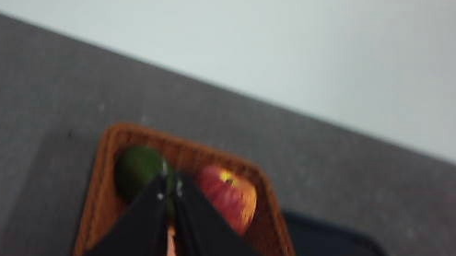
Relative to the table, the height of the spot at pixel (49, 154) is 0 centimeters.
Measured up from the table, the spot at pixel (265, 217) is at 5 centimeters.
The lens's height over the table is 32 centimeters.
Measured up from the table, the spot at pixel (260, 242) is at 4 centimeters.
